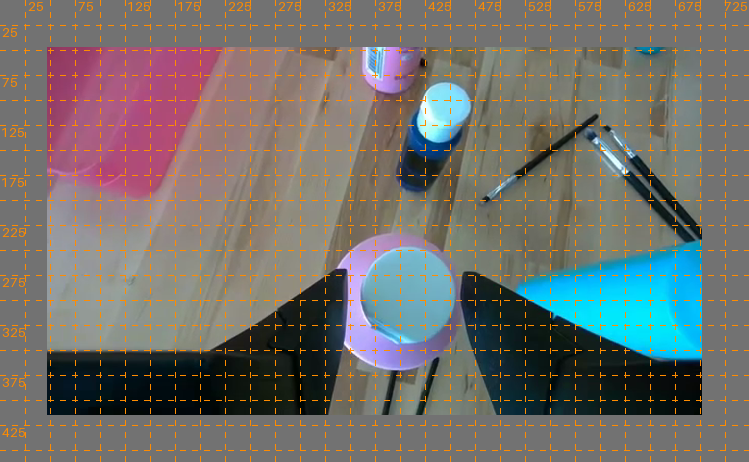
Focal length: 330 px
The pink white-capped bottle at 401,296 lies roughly 1.7 centimeters from the fingertips.
